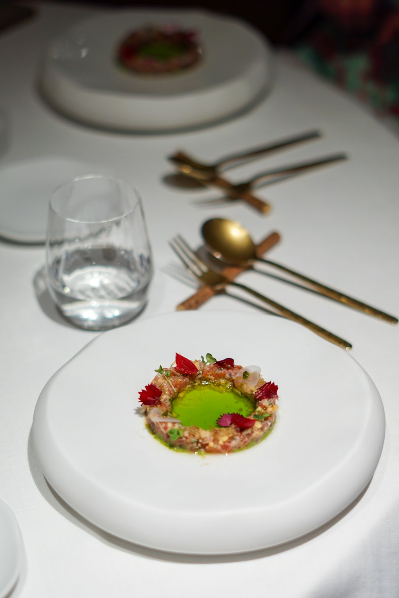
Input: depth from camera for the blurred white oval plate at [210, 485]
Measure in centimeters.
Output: About 61.6 cm
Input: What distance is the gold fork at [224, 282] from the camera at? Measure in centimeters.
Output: About 83.4 cm
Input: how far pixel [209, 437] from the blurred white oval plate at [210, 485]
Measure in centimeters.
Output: About 3.4 cm
